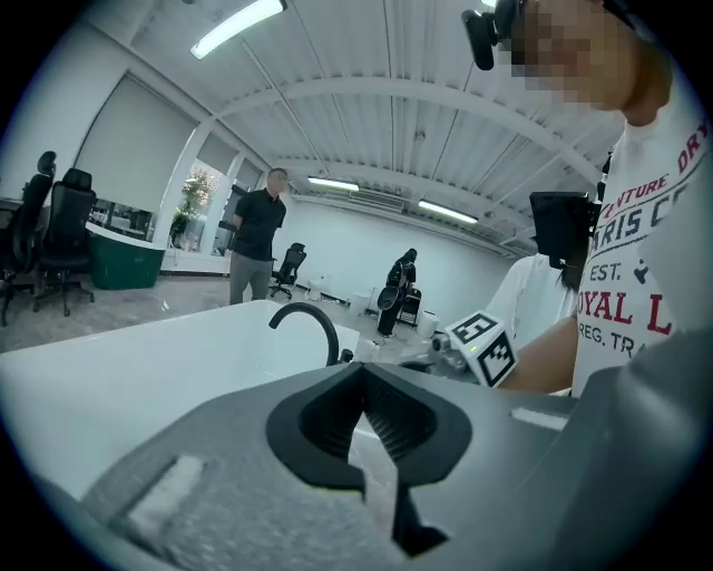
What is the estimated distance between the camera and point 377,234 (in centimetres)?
423.3

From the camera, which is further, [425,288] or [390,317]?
[425,288]

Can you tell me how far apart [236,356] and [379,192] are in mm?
3672

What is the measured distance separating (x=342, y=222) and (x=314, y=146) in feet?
6.730

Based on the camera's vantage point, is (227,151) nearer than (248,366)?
No

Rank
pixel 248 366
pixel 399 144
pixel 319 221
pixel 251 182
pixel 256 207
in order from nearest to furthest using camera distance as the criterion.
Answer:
pixel 248 366 → pixel 256 207 → pixel 399 144 → pixel 251 182 → pixel 319 221

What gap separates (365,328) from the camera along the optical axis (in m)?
3.062

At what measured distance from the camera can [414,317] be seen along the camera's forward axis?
4.071 m

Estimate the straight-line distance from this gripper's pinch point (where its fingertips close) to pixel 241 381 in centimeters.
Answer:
117.6

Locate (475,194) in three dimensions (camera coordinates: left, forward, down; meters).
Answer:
(-2.112, 2.437, -1.553)

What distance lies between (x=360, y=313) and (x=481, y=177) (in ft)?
11.489

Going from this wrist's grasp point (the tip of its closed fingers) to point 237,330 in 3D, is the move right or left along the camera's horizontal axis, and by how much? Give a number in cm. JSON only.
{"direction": "left", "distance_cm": 72.1}

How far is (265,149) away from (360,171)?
2125 millimetres

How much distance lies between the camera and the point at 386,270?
423.2 cm

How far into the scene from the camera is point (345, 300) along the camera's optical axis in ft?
14.471

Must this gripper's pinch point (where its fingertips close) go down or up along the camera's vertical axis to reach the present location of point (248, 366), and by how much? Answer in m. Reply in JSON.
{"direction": "down", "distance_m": 0.520}

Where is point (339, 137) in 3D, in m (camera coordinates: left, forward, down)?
(0.283, 2.200, -2.308)

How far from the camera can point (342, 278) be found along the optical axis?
4.409m

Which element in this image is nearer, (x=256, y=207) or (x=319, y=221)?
(x=256, y=207)

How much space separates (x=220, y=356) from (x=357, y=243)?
3930 millimetres

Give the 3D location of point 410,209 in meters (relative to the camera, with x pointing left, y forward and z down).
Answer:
(-1.400, 4.073, -1.890)

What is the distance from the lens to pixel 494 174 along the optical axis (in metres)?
1.798

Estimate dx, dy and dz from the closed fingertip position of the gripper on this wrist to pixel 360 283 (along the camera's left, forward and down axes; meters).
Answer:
(-0.083, 4.237, 0.010)

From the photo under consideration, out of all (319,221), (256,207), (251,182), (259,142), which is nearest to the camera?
(256,207)

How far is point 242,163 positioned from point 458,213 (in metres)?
4.490

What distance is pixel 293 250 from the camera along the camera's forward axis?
3.078 m

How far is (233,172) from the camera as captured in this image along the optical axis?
8.283 ft
